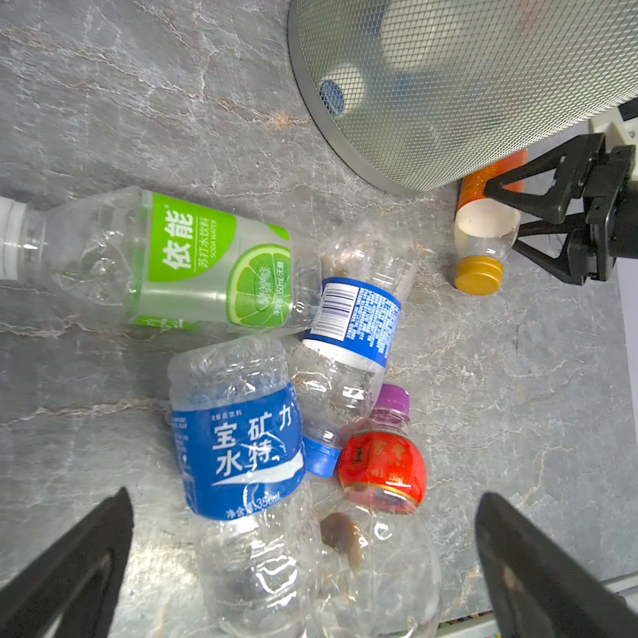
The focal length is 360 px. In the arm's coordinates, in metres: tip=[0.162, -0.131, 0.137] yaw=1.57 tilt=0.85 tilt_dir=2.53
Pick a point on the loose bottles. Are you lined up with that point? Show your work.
Loose bottles: pixel (241, 441)
Spot straight below the gripper: (188, 466)
Offset right in the image ≈ 0.018 m
Offset up in the image ≈ 0.011 m
Image right, in the arm's axes = (cos(yaw), sin(yaw)) = (cos(1.57), sin(1.57)) = (0.001, 1.000)
Image up, in the arm's axes = (-sin(yaw), cos(yaw)) = (-1.000, 0.001)
Move = offset right × image right + offset up × image up = 0.018 × (0.001, 1.000) + 0.011 × (-1.000, 0.001) = (-0.011, 0.018) m
New position = tip + move = (0.162, -0.131) + (-0.011, 0.018) = (0.151, -0.113) m
Distance to move = √((-0.011)² + 0.018²) = 0.021 m
Lined up (within 0.02 m)? 0.021 ≥ 0.02, so no
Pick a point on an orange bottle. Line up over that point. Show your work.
Orange bottle: pixel (487, 220)
Spot straight below the gripper: (188, 466)
Offset right in the image ≈ 0.278 m
Offset up in the image ≈ 0.179 m
Image right, in the arm's axes = (cos(yaw), sin(yaw)) = (cos(1.57), sin(1.57)) = (0.001, 1.000)
Image up, in the arm's axes = (-sin(yaw), cos(yaw)) = (-1.000, 0.001)
Move = offset right × image right + offset up × image up = 0.278 × (0.001, 1.000) + 0.179 × (-1.000, 0.001) = (-0.179, 0.278) m
New position = tip + move = (0.162, -0.131) + (-0.179, 0.278) = (-0.017, 0.147) m
Distance to move = √((-0.179)² + 0.278²) = 0.331 m
Lined up before the move (within 0.02 m)? 0.331 ≥ 0.02, so no
